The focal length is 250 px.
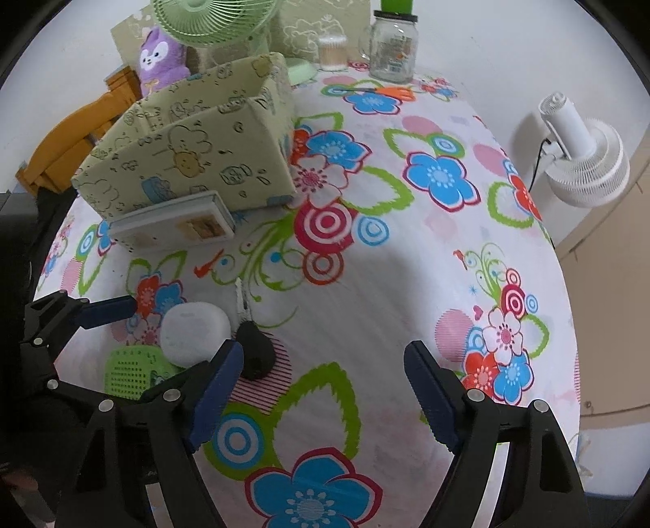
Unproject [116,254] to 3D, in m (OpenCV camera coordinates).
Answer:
(-0.223, -0.026, 0.202)

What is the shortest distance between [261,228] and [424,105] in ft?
0.999

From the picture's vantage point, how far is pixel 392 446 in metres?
0.124

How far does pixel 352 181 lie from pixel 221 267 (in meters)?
0.135

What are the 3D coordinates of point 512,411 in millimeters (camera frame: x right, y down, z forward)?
(67, 47, 60)

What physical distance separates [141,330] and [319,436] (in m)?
0.161

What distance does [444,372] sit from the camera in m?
0.084

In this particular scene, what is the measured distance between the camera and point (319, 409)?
0.138 m

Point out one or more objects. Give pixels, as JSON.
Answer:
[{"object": "glass jar", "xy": [394, 45]}]

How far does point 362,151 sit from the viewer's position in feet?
0.760

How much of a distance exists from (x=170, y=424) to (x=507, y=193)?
12.39 inches

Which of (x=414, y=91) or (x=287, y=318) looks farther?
(x=414, y=91)

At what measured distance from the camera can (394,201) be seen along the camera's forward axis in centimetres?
20.0

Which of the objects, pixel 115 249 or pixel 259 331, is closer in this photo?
pixel 259 331

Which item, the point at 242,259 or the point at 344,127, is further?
the point at 344,127

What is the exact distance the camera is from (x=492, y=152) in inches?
9.24

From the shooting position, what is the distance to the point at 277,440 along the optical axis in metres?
0.130

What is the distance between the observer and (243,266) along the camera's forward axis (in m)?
0.183
